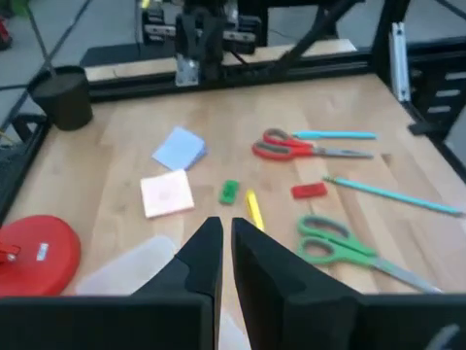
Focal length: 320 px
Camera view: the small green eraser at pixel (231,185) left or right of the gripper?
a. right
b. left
a.
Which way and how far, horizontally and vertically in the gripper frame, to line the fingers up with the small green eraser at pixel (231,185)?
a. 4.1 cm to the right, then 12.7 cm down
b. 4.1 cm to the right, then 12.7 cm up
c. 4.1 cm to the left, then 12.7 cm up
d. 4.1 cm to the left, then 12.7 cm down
a.
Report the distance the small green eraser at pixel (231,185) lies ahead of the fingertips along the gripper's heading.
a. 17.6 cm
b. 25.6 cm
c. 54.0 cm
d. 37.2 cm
d.
